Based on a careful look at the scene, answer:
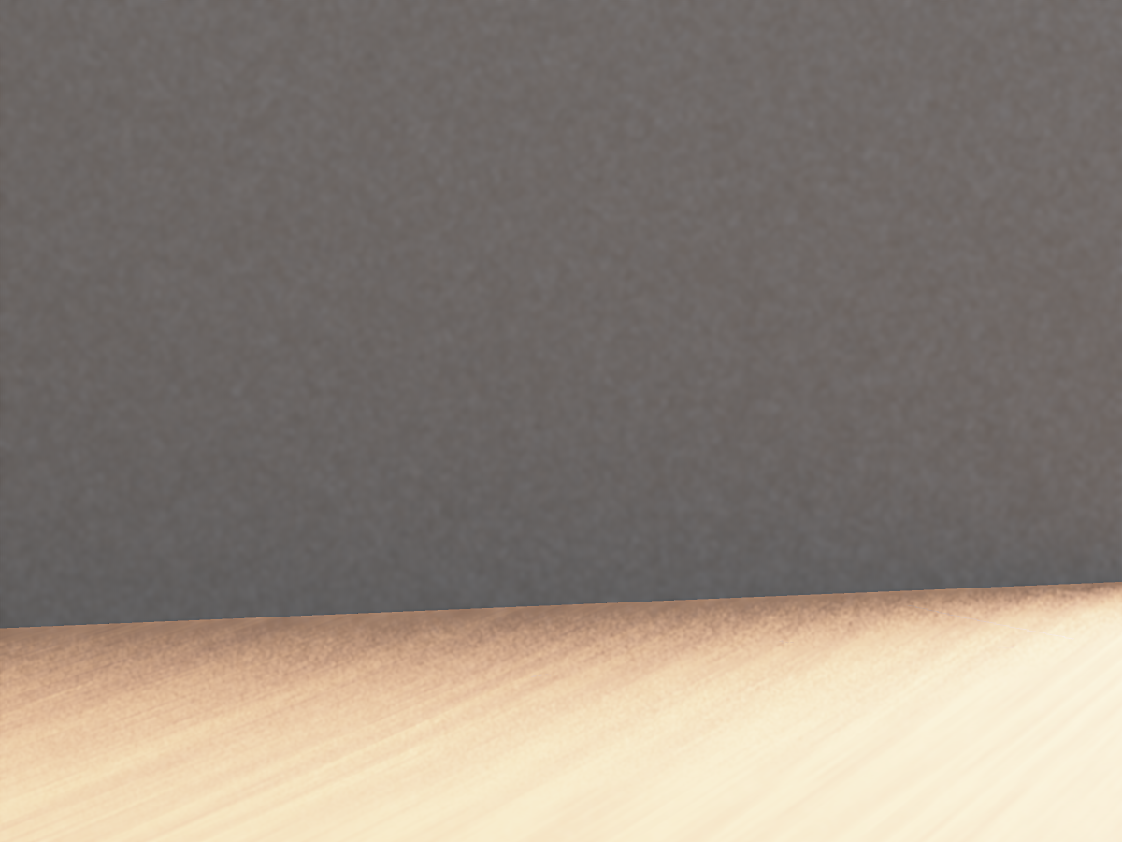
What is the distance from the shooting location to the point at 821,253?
15.31 inches

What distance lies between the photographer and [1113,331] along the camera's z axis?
404 millimetres

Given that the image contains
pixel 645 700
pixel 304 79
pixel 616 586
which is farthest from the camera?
pixel 616 586

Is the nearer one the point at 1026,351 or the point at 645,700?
the point at 645,700

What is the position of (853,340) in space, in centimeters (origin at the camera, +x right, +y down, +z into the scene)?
(5.5, -1.5, 39.3)

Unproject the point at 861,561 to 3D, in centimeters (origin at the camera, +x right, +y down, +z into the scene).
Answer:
(5.8, 2.7, 40.1)

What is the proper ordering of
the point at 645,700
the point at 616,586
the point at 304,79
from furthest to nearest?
the point at 616,586, the point at 304,79, the point at 645,700

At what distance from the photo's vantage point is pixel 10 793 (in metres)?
0.282

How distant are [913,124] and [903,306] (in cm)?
3.4

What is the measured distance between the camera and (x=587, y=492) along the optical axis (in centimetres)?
38.7

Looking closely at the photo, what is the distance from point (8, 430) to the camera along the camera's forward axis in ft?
1.189

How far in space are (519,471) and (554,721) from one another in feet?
0.247

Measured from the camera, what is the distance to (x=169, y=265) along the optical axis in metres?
0.364

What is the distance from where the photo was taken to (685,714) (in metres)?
0.322

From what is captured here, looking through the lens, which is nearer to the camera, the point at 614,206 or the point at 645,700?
the point at 645,700

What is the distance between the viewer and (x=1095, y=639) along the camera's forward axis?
0.369m

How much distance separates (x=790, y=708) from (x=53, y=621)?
0.134m

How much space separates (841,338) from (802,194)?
2.8cm

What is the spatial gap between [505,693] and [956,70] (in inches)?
5.84

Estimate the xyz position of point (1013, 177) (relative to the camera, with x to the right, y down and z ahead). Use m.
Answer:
(0.086, -0.046, 0.395)

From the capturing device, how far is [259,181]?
365 millimetres

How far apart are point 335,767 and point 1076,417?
0.180m
